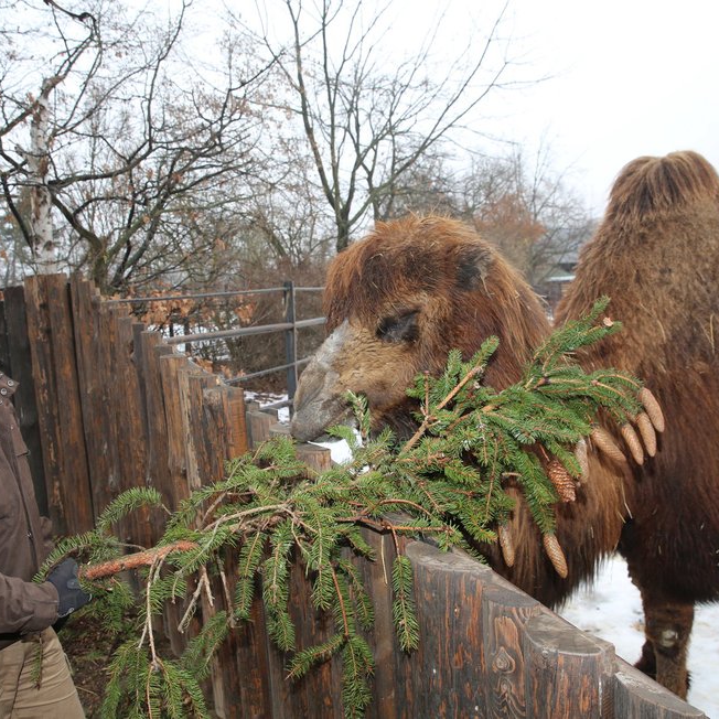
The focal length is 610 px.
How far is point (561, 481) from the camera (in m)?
1.990
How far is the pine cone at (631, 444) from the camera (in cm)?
210.0
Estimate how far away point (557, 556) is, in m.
1.842
